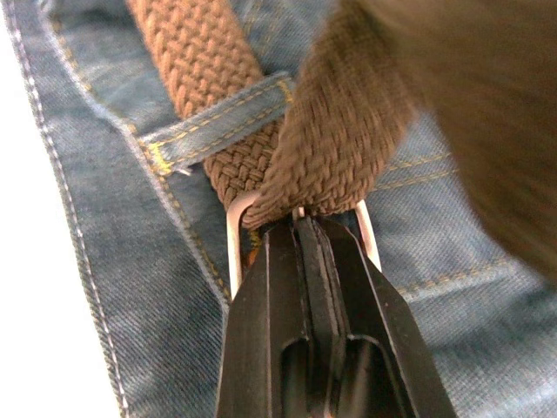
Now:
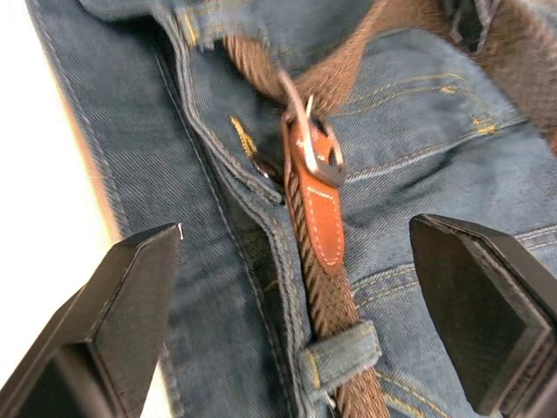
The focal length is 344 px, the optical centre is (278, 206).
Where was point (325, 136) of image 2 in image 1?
moved
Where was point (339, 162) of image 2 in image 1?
moved
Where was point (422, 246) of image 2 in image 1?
on the gripper
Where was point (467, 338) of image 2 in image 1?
on the gripper
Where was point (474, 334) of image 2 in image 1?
on the gripper
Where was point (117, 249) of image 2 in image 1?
on the gripper
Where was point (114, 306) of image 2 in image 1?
on the gripper
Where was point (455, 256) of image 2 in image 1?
on the gripper
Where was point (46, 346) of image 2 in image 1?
on the gripper
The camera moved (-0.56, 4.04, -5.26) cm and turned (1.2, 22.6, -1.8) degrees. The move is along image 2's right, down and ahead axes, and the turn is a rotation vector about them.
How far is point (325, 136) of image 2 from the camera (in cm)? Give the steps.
Same point in image 1: it moved, so can't triangulate
Estimated depth: about 12.4 cm
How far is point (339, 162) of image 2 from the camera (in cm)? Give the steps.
Same point in image 1: it moved, so can't triangulate
Estimated depth: about 12.4 cm
